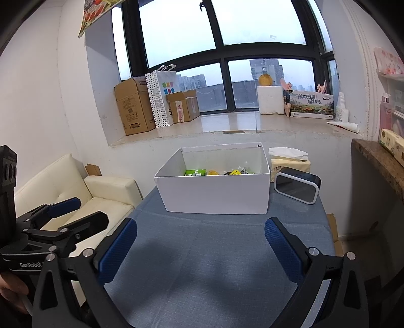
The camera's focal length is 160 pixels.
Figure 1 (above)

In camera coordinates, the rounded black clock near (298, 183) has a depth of 35.1cm.
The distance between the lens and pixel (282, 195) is 40.3cm.
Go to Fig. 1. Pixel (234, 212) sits 37.9cm from the camera.
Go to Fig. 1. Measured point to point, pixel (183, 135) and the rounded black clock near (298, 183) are 51.8cm apart.
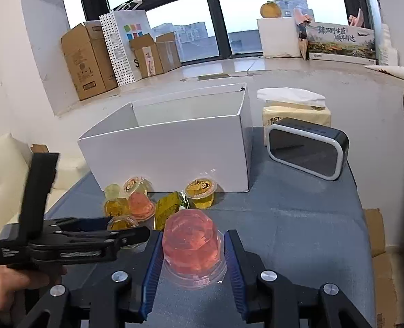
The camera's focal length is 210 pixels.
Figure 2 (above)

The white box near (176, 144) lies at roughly 28.5cm from the camera.
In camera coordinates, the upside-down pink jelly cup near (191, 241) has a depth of 10.0cm.
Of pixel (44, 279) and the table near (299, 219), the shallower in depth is pixel (44, 279).
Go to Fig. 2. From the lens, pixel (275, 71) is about 48.2cm away.
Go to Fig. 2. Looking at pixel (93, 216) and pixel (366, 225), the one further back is pixel (93, 216).
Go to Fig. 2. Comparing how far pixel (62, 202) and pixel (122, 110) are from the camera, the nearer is pixel (62, 202).
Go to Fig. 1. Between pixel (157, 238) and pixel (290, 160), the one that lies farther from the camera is pixel (290, 160).
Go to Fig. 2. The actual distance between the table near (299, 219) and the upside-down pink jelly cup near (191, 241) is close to 19.2cm.
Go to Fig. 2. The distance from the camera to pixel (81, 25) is 70.4cm.
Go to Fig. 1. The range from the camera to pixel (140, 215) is 44.2cm.
